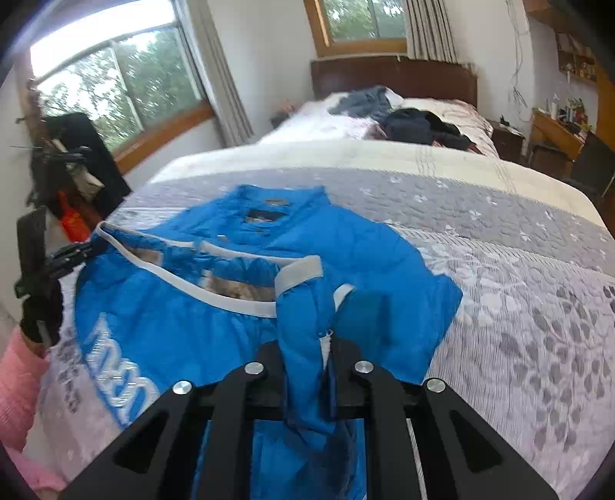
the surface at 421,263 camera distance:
21.1 cm.
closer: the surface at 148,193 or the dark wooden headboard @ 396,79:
The surface at 148,193.
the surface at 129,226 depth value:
50.0 cm.
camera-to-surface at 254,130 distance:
222.5 cm.
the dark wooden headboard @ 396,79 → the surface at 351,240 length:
251.1 cm.
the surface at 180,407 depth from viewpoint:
5.4 cm.
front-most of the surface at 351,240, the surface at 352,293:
The surface at 352,293.
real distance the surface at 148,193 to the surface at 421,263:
78.0 cm.
